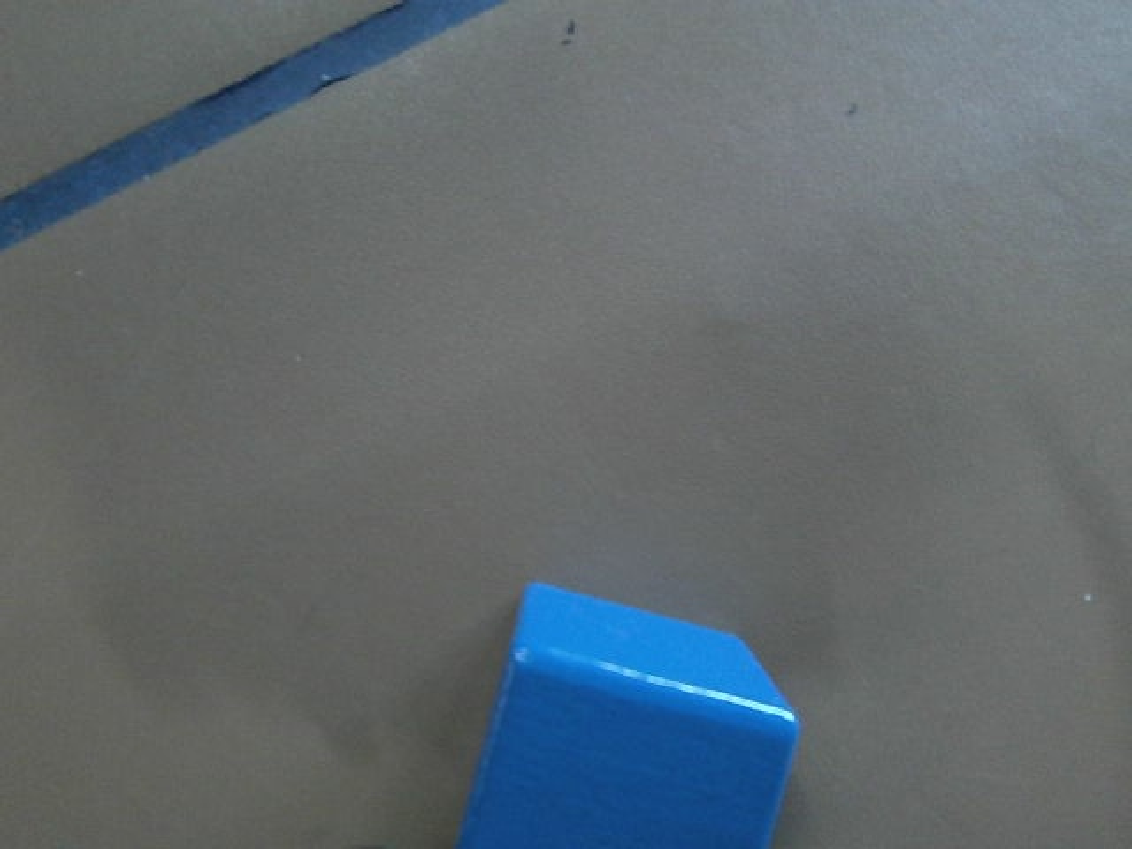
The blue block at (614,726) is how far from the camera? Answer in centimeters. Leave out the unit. 13.4
